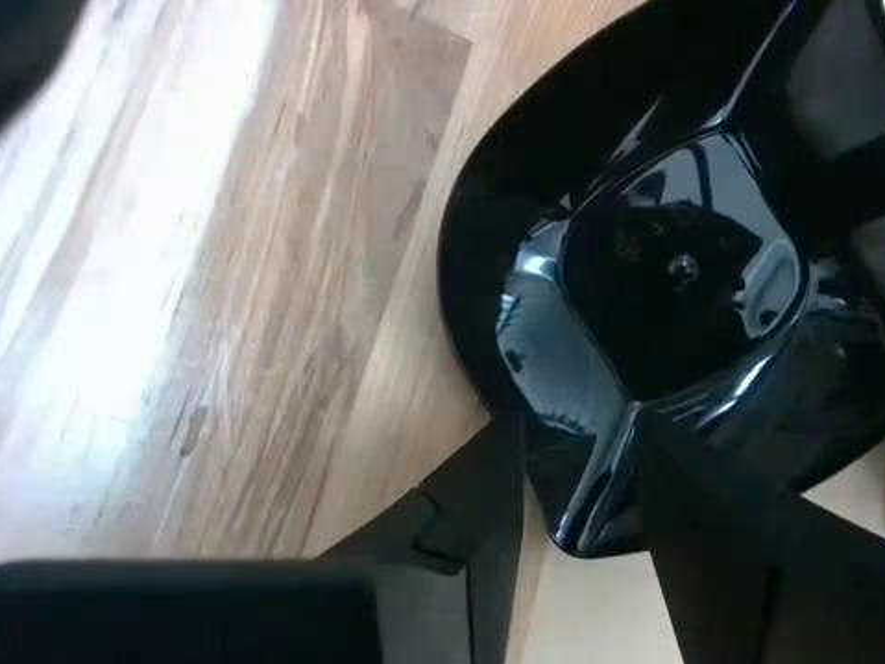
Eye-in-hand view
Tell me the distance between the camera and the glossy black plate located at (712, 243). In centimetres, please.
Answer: 11.0
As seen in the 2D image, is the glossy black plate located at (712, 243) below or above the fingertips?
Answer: above
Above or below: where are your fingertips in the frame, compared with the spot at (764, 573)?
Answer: above
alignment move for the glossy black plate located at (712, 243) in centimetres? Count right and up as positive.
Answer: 2.4, 3.4
